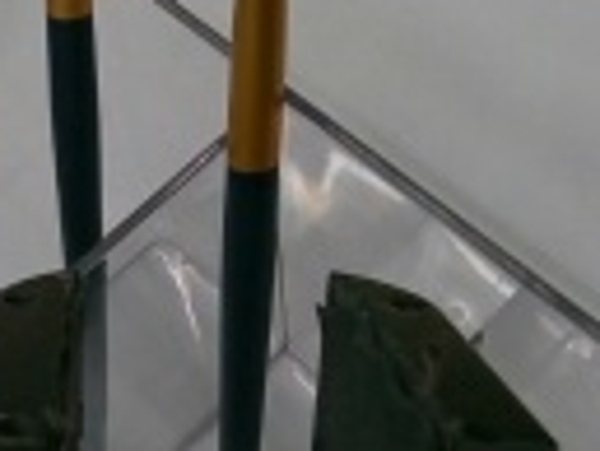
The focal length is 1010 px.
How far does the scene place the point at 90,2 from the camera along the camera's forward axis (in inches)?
6.13

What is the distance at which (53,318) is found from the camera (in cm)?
8.7

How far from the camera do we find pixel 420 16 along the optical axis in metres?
0.275

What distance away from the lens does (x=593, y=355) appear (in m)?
0.130

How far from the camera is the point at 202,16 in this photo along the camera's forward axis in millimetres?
279

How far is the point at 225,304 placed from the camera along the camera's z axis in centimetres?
15.4

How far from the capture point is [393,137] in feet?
0.844

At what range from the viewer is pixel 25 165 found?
17.8 cm

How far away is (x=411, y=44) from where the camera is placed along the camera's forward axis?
0.889 ft
